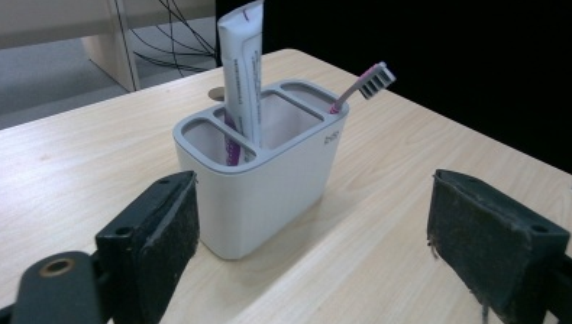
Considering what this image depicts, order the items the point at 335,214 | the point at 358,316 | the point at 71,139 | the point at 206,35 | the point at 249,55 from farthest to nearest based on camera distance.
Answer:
the point at 206,35, the point at 71,139, the point at 335,214, the point at 358,316, the point at 249,55

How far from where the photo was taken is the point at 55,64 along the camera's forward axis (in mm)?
1838

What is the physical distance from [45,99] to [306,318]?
72.24 inches

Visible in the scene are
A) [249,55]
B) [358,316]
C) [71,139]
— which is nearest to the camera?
[249,55]

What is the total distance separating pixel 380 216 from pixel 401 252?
1.82 inches

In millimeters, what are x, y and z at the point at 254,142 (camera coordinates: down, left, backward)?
(-14, 23, -233)

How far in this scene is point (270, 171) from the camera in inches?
8.86

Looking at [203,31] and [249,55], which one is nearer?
[249,55]

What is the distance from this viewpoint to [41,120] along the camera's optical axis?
1.324 feet

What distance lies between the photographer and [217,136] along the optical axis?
0.258m

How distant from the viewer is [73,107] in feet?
5.010

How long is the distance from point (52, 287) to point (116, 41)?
1.763 meters

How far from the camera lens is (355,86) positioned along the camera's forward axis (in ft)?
0.803

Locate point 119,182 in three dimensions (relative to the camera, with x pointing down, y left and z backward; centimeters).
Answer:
(2.2, 17.7, -33.5)

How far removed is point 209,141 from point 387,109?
35.3 cm

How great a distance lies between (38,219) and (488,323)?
1.336ft

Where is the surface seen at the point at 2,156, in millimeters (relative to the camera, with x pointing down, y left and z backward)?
(-6, 312, -347)

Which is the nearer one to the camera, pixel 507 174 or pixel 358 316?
pixel 358 316

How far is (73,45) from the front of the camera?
6.718 ft

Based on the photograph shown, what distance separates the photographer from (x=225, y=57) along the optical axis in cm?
20.1

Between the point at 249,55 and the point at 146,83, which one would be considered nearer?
the point at 249,55

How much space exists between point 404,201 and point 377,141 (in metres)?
0.116

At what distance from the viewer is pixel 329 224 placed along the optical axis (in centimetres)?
32.0
